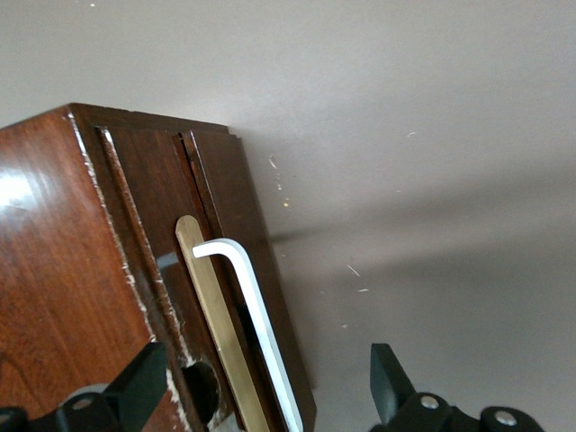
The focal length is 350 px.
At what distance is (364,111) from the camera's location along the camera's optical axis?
33.5 centimetres

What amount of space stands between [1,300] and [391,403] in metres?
0.211

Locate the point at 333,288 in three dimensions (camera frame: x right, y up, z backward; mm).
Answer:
(46, -74, -378)

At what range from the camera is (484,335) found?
36.0 centimetres

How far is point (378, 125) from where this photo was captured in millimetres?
336

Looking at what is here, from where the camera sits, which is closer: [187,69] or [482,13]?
[482,13]

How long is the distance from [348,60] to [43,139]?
26.2 cm

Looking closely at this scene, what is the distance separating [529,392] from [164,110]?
1.601 ft

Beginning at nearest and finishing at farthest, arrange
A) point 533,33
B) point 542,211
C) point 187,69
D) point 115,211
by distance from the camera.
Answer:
1. point 115,211
2. point 533,33
3. point 542,211
4. point 187,69

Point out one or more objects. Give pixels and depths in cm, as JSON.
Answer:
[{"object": "white handle", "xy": [256, 328], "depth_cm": 21.9}]

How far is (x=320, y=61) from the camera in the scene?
1.093ft

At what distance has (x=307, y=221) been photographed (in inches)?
14.48

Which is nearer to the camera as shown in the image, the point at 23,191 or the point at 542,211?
the point at 23,191

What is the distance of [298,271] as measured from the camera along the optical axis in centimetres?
38.1

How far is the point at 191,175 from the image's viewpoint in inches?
9.76

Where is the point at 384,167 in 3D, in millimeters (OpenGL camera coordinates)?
(92, 51, -343)

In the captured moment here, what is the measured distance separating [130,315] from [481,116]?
327mm

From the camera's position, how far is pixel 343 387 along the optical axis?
1.317 feet
